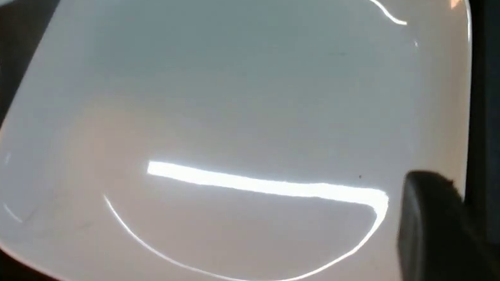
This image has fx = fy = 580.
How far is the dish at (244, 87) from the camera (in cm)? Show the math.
Actual span ≈ 24.7 cm
Opposite edges: (30, 63), (464, 180)
Span in pixels = √((464 - 30)² + (180 - 63)²) = 449 px
Depth = focal length × actual span / span in pixels = 580 × 24.7 / 449 = 31.9 cm
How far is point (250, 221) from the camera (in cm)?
30.4
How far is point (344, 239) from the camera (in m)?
0.307
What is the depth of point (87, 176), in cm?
30.2
